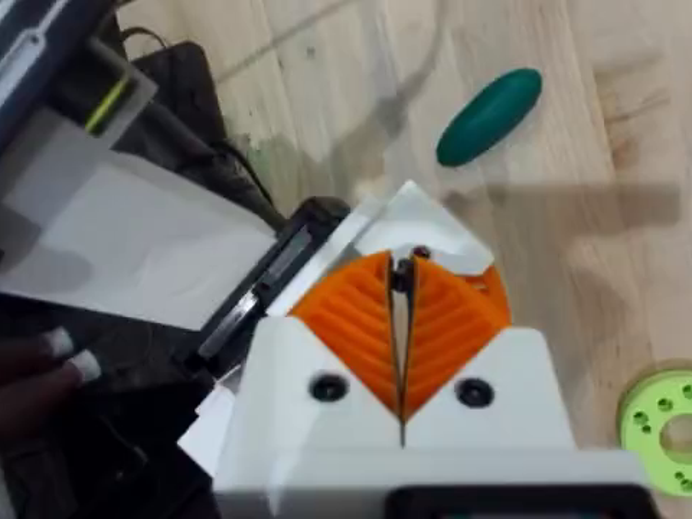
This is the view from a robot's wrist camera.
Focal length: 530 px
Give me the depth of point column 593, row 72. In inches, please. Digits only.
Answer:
14.2
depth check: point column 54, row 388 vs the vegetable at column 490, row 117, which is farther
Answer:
point column 54, row 388
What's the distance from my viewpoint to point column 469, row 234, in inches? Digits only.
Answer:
9.0
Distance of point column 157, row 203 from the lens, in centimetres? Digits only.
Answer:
18.9
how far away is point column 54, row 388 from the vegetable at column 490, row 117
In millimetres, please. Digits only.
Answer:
1432
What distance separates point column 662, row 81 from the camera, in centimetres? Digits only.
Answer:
34.8
